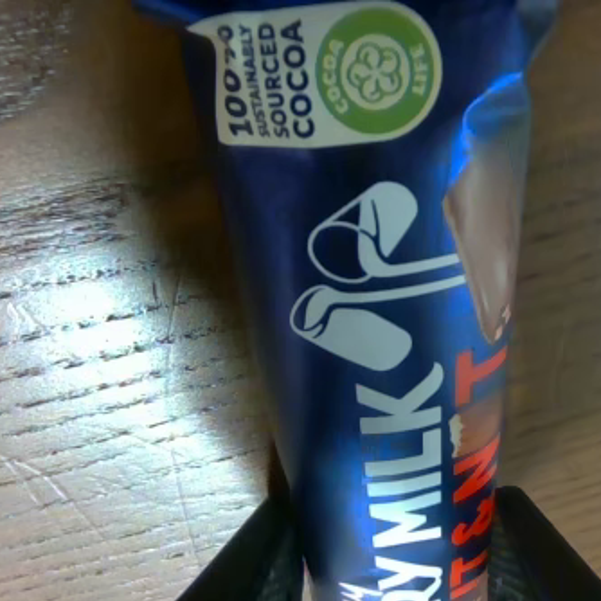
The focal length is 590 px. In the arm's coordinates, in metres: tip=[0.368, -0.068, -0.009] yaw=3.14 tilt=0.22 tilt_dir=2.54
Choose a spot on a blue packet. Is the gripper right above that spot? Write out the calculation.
Blue packet: pixel (364, 99)
Where the gripper would land: (384, 535)
Gap right in the image ≈ -0.003 m
Gap up in the image ≈ 0.069 m
Image right, in the arm's axes = (cos(yaw), sin(yaw)) = (cos(3.14), sin(3.14)) = (-1.000, 0.002)
Image up, in the arm's axes = (-sin(yaw), cos(yaw)) = (-0.002, -1.000)
Move = gap right · image right + gap up · image up = -0.003 · (-1.000, 0.002) + 0.069 · (-0.002, -1.000) = (0.003, -0.069) m
New position = tip + move = (0.368, -0.068) + (0.003, -0.069) = (0.371, -0.137) m
Length of the move = √(0.003² + (-0.069)²) = 0.069 m
Lined up (within 0.02 m)? 0.069 ≥ 0.02, so no
